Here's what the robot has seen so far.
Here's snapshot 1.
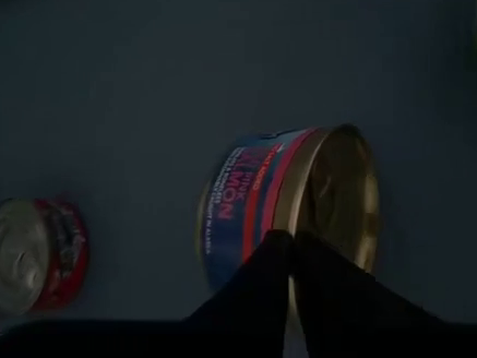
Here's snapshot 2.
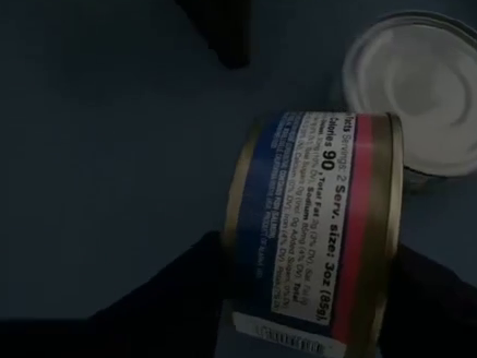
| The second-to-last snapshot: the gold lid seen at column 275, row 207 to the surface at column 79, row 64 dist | 24 centimetres |
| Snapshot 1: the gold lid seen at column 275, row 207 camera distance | 11 centimetres |
